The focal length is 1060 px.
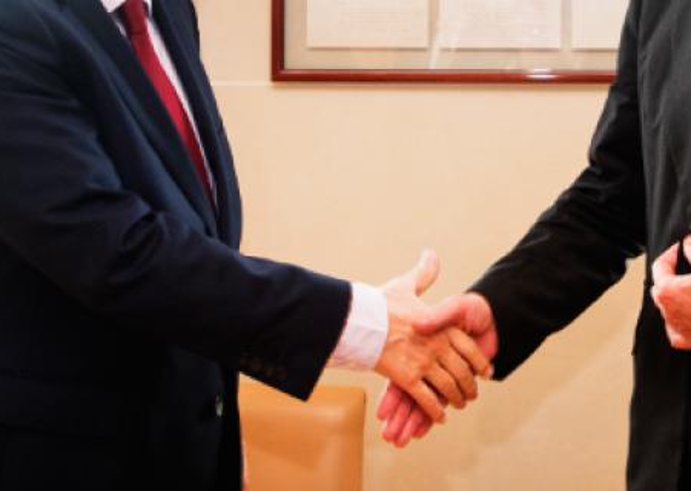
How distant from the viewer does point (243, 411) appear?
1957 mm

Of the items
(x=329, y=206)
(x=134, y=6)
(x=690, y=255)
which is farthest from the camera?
(x=329, y=206)

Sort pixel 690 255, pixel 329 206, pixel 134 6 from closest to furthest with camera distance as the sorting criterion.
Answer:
pixel 690 255 < pixel 134 6 < pixel 329 206

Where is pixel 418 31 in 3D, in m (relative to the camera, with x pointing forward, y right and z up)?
(2.22, 0.15, 0.45)

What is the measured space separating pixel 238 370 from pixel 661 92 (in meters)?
0.68

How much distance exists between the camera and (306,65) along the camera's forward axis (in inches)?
88.6

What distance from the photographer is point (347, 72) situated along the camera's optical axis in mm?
2233

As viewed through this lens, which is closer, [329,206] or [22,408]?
[22,408]

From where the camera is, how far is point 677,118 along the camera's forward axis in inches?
52.1

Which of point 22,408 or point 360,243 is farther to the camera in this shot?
point 360,243

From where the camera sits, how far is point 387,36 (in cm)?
222

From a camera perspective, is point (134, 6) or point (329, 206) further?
point (329, 206)

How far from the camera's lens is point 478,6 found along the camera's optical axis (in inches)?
86.4

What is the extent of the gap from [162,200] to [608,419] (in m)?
1.25

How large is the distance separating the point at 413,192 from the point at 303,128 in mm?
272

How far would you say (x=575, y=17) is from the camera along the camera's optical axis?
7.14 feet

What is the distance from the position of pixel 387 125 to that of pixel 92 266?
41.8 inches

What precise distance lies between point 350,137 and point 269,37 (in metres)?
0.27

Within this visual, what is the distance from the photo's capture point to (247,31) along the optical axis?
2254 millimetres

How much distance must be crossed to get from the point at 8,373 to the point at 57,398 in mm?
64

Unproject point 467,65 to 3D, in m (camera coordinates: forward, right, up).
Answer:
(2.21, 0.26, 0.38)

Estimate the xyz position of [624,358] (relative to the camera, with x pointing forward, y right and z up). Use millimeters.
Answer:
(2248, 595, -241)

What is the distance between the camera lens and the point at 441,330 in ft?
5.37
